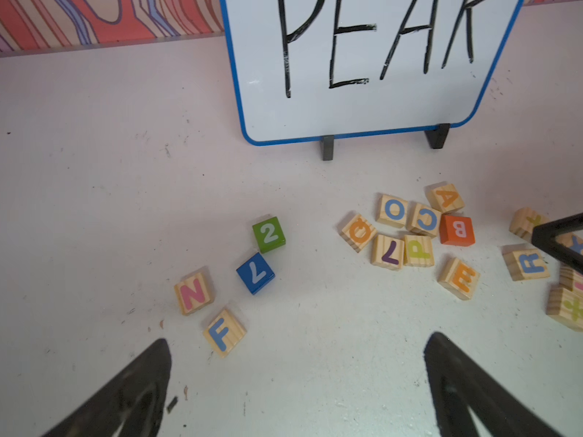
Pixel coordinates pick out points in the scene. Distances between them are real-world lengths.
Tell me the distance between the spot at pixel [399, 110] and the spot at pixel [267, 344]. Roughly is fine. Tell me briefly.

About 29cm, straight-line.

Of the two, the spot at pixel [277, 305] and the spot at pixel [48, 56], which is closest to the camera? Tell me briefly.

It's the spot at pixel [277, 305].

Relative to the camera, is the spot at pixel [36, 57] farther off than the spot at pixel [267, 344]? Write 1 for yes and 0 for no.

1

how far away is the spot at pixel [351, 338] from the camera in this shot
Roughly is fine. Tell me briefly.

Close to 25cm.

